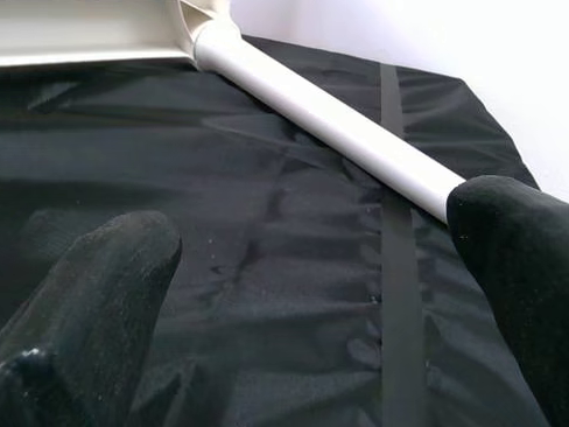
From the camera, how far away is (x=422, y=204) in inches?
10.90

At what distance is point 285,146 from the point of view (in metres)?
0.31

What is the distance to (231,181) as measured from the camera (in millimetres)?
268

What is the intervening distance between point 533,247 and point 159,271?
0.06 metres

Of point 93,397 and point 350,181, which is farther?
point 350,181

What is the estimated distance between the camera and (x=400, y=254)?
0.24 meters

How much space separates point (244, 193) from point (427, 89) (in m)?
0.29

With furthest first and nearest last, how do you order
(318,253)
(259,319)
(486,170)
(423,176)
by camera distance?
(486,170) → (423,176) → (318,253) → (259,319)

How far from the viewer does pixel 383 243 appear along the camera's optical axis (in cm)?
24.9

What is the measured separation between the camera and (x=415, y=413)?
16.8 cm

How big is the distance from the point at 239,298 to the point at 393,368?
0.216 ft

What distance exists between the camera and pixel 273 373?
170 millimetres

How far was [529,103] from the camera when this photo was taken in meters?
0.57

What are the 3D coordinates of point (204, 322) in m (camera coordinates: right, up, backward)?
(-0.031, -0.042, -0.185)

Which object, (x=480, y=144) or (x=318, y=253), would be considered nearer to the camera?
(x=318, y=253)

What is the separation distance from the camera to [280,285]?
0.21 metres

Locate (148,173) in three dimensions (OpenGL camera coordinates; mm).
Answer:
(-74, 22, -253)

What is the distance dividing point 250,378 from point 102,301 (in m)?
0.11

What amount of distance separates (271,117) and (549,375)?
29.2 cm

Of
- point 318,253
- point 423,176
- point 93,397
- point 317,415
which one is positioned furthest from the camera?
point 423,176

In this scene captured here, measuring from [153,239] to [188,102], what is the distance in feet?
0.87

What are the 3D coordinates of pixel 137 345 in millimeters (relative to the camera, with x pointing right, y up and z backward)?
(-24, -22, -78)
